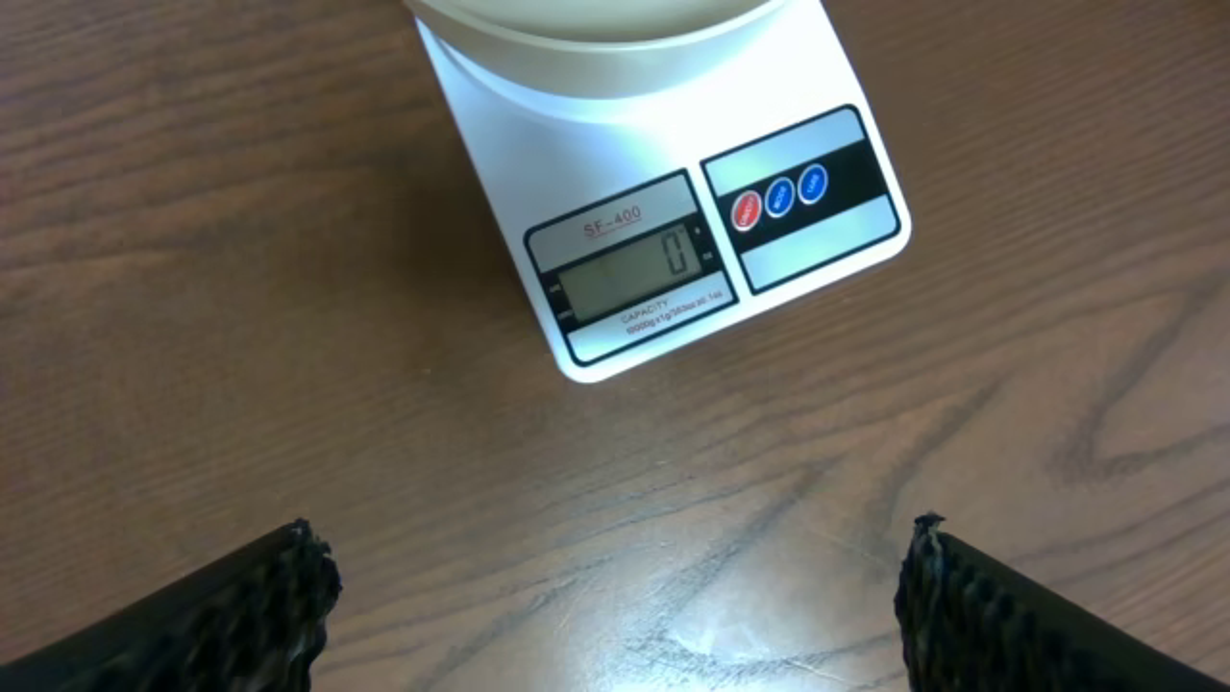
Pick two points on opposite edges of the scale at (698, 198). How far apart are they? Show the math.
True span: about 15.0 cm
Opposite edges: (492, 209), (847, 63)
Span in pixels = sqrt((847 - 492)^2 + (209 - 63)^2) = 384 px
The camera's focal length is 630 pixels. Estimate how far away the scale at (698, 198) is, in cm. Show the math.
Depth = focal length * true span / span in pixels = 630 * 15.0 / 384 = 24.6 cm
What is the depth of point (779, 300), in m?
0.241
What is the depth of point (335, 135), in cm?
25.1
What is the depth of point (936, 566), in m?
0.091
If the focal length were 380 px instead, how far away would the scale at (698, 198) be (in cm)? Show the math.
Depth = focal length * true span / span in pixels = 380 * 15.0 / 384 = 14.8 cm
